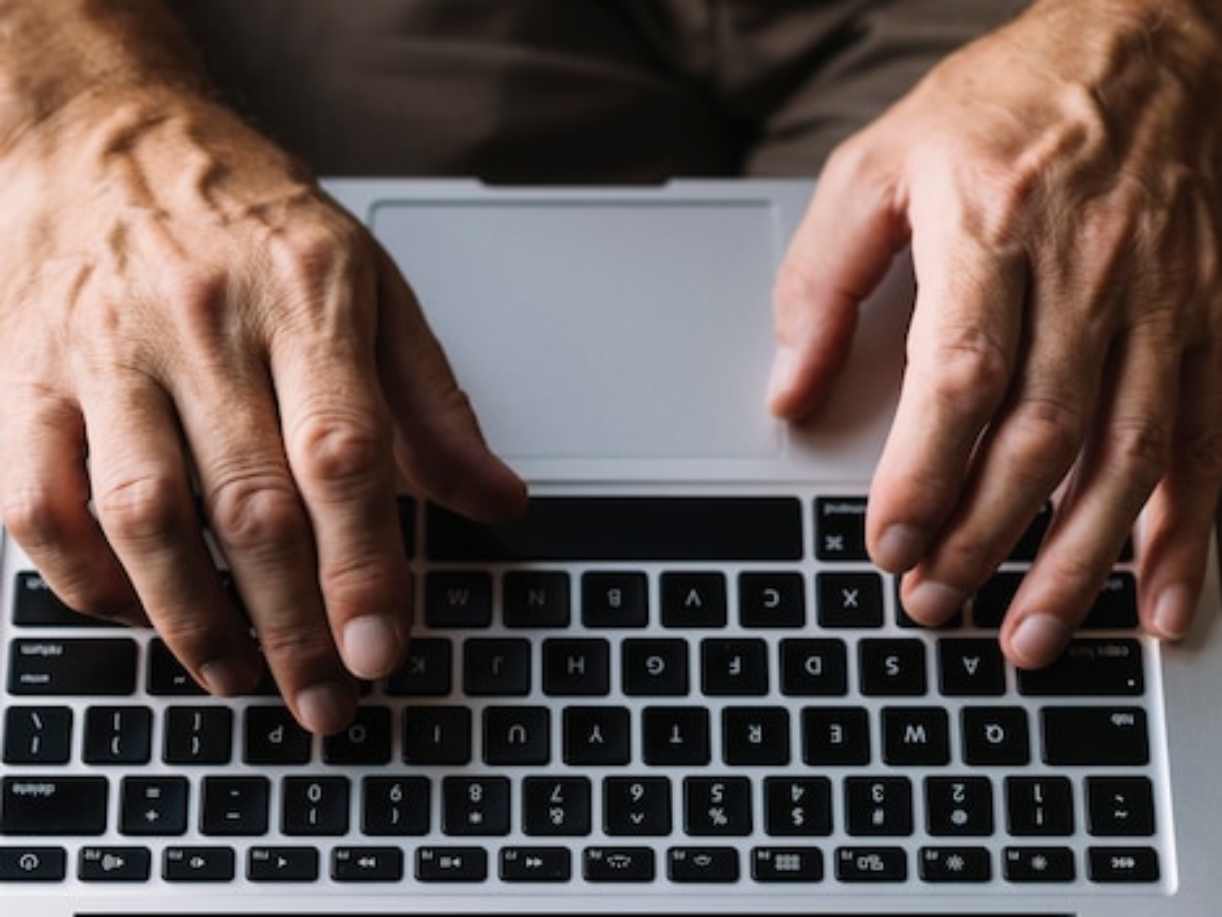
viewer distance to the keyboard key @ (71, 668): 58.0 centimetres
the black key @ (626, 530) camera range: 59.0 centimetres
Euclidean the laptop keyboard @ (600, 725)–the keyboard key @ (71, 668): 12.7 centimetres
